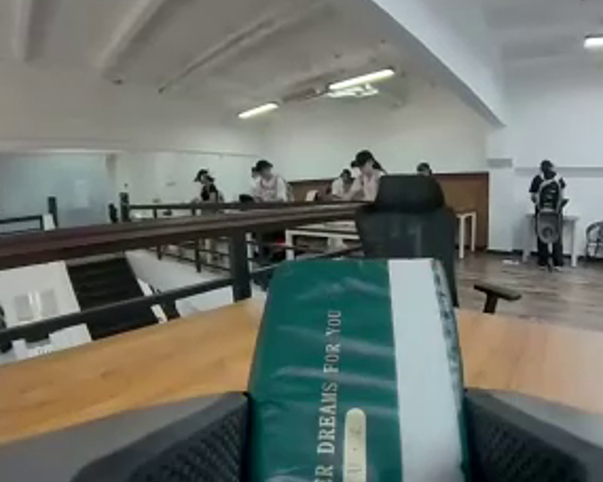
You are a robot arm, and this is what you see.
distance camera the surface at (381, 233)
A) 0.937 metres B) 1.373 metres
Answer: B) 1.373 metres
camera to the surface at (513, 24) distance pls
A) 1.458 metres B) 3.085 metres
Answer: B) 3.085 metres
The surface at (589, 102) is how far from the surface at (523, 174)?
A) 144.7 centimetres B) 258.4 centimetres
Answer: A) 144.7 centimetres
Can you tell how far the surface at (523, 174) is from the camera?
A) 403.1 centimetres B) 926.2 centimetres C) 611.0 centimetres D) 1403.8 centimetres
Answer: A) 403.1 centimetres
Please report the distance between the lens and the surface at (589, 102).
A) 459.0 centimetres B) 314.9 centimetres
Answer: B) 314.9 centimetres
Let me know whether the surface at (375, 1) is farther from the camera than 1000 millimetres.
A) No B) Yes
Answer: B) Yes
